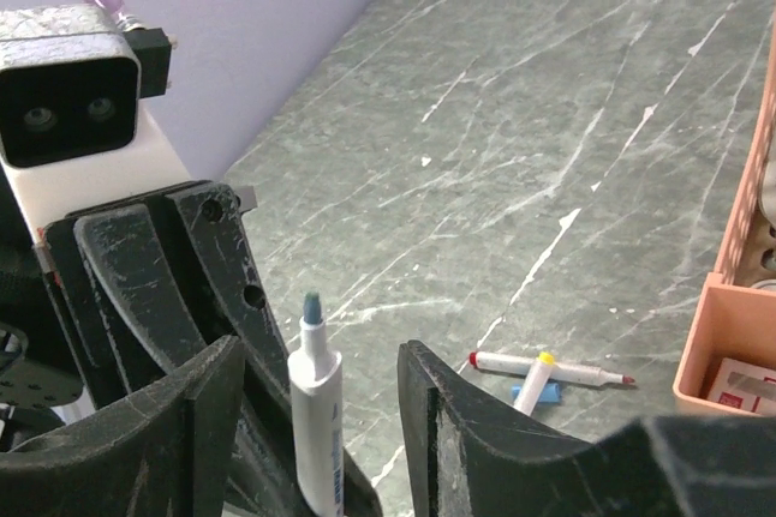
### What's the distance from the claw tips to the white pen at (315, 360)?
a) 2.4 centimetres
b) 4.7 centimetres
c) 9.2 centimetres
a)

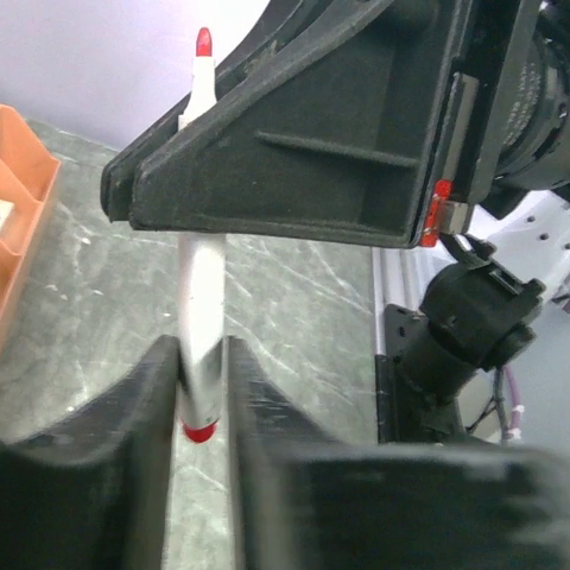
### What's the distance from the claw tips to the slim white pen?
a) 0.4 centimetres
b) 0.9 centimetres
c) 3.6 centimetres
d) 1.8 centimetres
c)

